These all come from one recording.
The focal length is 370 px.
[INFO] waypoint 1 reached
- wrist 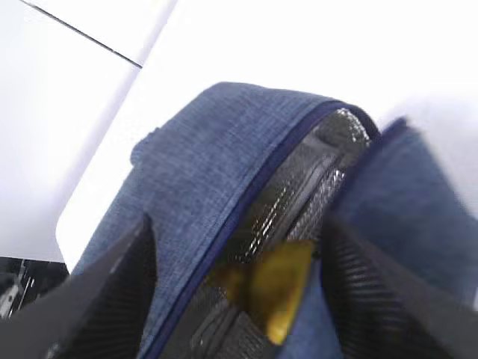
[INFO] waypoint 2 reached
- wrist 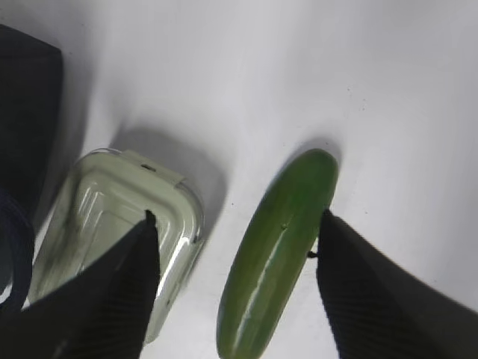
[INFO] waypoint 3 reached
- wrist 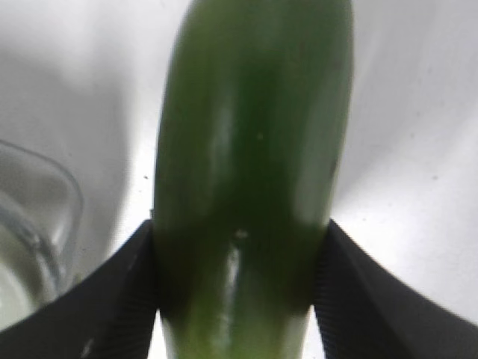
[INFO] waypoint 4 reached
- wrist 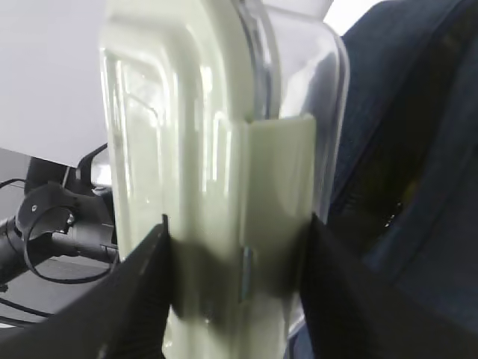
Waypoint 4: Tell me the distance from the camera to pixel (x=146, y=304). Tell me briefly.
Roughly 82 millimetres.
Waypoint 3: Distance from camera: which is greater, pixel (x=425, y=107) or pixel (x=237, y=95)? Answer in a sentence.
That would be pixel (x=425, y=107).
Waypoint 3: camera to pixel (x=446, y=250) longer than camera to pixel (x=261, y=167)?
yes
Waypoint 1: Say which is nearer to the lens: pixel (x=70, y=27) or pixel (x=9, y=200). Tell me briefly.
Looks like pixel (x=70, y=27).
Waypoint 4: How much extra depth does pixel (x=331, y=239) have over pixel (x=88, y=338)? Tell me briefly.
Approximately 38 millimetres.
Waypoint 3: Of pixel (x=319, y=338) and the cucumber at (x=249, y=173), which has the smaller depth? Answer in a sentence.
Pretty sure it's the cucumber at (x=249, y=173).
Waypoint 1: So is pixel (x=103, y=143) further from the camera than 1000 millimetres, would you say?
no
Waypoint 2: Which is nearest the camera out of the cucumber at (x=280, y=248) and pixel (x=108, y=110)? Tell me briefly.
The cucumber at (x=280, y=248), it seems.
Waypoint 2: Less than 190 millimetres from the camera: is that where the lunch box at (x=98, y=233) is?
no
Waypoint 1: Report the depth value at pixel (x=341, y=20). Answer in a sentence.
That's 376 millimetres.
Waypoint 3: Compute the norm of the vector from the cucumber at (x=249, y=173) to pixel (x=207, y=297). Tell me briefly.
approx 35 millimetres
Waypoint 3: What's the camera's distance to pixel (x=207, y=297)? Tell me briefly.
92 millimetres from the camera.
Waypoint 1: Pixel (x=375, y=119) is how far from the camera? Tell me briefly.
Maybe 321 millimetres.
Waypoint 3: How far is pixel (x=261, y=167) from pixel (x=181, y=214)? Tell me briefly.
About 23 millimetres, straight-line.
